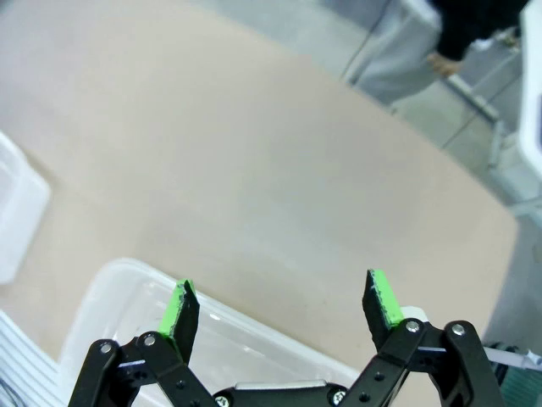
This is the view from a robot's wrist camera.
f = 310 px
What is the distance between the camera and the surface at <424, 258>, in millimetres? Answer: 416 mm
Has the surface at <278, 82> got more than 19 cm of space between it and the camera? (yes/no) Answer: yes
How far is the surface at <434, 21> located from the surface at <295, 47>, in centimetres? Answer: 96.5 cm
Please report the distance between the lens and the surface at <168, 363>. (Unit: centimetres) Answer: 8.9 cm
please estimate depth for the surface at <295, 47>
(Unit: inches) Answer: 55.7 in
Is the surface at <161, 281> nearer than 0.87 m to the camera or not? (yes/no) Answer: yes
